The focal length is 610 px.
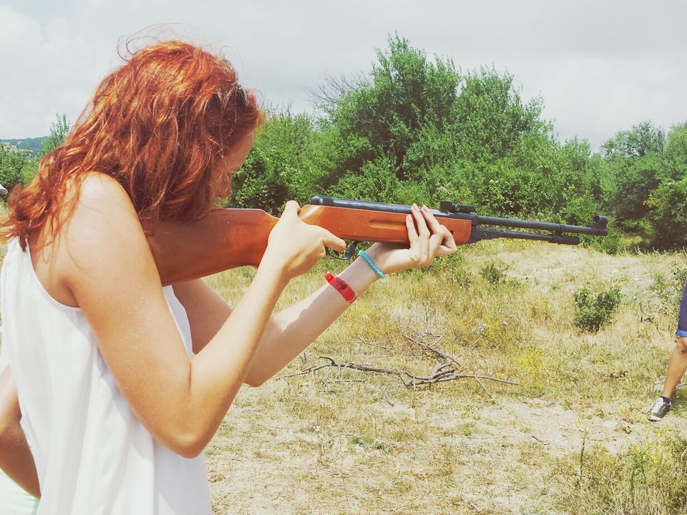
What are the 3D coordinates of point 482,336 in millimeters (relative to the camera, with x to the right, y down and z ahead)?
(1953, 1114, 8673)

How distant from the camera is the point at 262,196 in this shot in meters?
23.8

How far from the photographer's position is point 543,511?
171 inches

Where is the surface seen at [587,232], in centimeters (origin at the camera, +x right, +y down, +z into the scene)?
(110, -11, 280)

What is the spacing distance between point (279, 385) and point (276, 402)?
539 millimetres

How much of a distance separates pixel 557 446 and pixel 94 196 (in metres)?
5.34

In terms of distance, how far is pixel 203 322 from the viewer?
1589 mm

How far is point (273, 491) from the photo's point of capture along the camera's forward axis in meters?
4.58

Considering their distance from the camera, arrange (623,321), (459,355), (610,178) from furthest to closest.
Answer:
1. (610,178)
2. (623,321)
3. (459,355)

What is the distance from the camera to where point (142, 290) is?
1019mm

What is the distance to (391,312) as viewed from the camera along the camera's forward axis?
9.87 meters

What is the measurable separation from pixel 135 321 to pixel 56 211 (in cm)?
24

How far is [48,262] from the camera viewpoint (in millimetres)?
1028

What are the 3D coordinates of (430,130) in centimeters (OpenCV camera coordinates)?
(391, -575, 2771)

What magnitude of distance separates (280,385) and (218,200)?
5596mm

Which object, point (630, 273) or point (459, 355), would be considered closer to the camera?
point (459, 355)

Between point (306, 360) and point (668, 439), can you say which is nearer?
point (668, 439)

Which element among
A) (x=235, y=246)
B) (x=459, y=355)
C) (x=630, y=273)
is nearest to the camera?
(x=235, y=246)

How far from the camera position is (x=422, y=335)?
8301 millimetres

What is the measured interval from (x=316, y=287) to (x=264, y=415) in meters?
6.41

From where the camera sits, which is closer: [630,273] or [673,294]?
[673,294]

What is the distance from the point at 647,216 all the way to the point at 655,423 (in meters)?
19.2

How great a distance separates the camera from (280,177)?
24.1m
